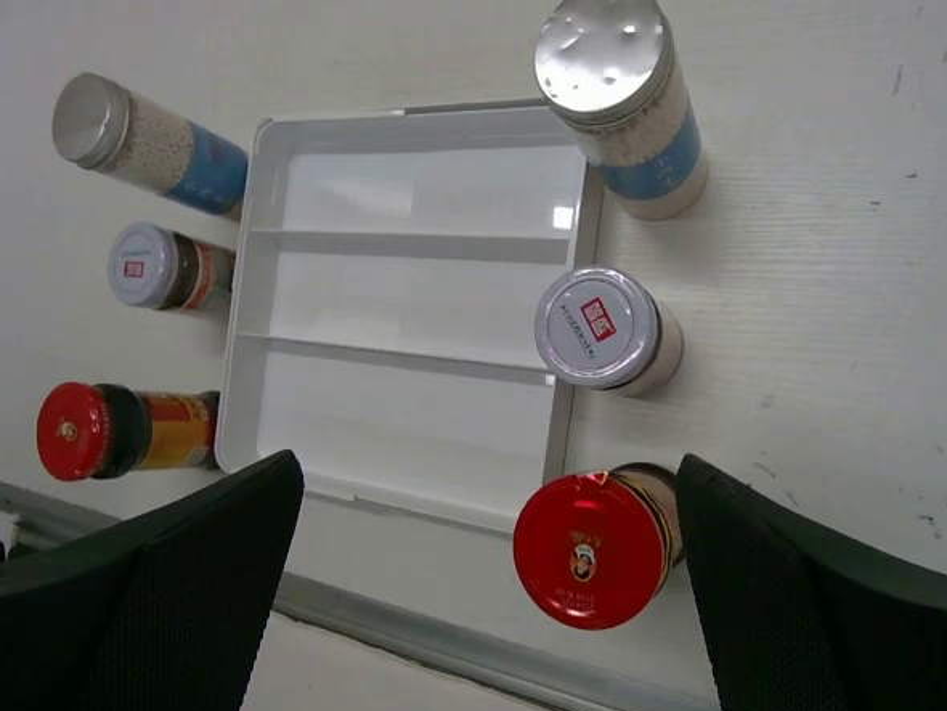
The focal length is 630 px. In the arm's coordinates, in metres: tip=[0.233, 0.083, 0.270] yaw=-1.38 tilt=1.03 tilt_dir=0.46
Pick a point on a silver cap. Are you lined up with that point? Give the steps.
Silver cap: at (604, 52)
Spot straight below the gripper: (673, 456)
Error right in the picture ≈ -0.001 m
Error up in the picture ≈ 0.169 m
Picture right, in the arm's axes = (cos(yaw), sin(yaw)) = (cos(-1.38), sin(-1.38)) = (0.190, -0.982)
Picture up, in the arm's axes = (-sin(yaw), cos(yaw)) = (0.982, 0.190)
Move = error right * picture right + error up * picture up = -0.001 * (0.190, -0.982) + 0.169 * (0.982, 0.190) = (0.166, 0.033) m
Target = tip + move = (0.233, 0.083) + (0.166, 0.033) = (0.399, 0.116) m
Distance to move = sqrt(0.166^2 + 0.033^2) = 0.169 m
Lined up (within 0.02 m)? 0.169 >= 0.02, so no
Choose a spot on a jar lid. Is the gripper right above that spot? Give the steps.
Jar lid: at (589, 549)
Spot straight below the gripper: (673, 456)
Error right in the picture ≈ -0.011 m
Error up in the picture ≈ -0.038 m
Picture right, in the arm's axes = (cos(yaw), sin(yaw)) = (cos(-1.38), sin(-1.38)) = (0.190, -0.982)
Picture up, in the arm's axes = (-sin(yaw), cos(yaw)) = (0.982, 0.190)
Move = error right * picture right + error up * picture up = -0.011 * (0.190, -0.982) + (-0.038) * (0.982, 0.190) = (-0.039, 0.004) m
Target = tip + move = (0.233, 0.083) + (-0.039, 0.004) = (0.194, 0.087) m
Distance to move = sqrt((-0.039)^2 + 0.004^2) = 0.039 m
Lined up (within 0.02 m)? 0.039 >= 0.02, so no
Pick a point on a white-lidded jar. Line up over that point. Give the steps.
White-lidded jar: at (604, 336)
Spot straight below the gripper: (673, 456)
Error right in the picture ≈ -0.017 m
Error up in the picture ≈ 0.059 m
Picture right, in the arm's axes = (cos(yaw), sin(yaw)) = (cos(-1.38), sin(-1.38)) = (0.190, -0.982)
Picture up, in the arm's axes = (-sin(yaw), cos(yaw)) = (0.982, 0.190)
Move = error right * picture right + error up * picture up = -0.017 * (0.190, -0.982) + 0.059 * (0.982, 0.190) = (0.055, 0.028) m
Target = tip + move = (0.233, 0.083) + (0.055, 0.028) = (0.288, 0.111) m
Distance to move = sqrt(0.055^2 + 0.028^2) = 0.062 m
Lined up already (within 0.02 m)? 0.062 >= 0.02, so no
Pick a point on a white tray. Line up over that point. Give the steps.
White tray: at (405, 239)
Spot straight below the gripper: (673, 456)
Error right in the picture ≈ -0.192 m
Error up in the picture ≈ 0.157 m
Picture right, in the arm's axes = (cos(yaw), sin(yaw)) = (cos(-1.38), sin(-1.38)) = (0.190, -0.982)
Picture up, in the arm's axes = (-sin(yaw), cos(yaw)) = (0.982, 0.190)
Move = error right * picture right + error up * picture up = -0.192 * (0.190, -0.982) + 0.157 * (0.982, 0.190) = (0.118, 0.218) m
Target = tip + move = (0.233, 0.083) + (0.118, 0.218) = (0.351, 0.301) m
Distance to move = sqrt(0.118^2 + 0.218^2) = 0.248 m
Lined up already (within 0.02 m)? 0.248 >= 0.02, so no
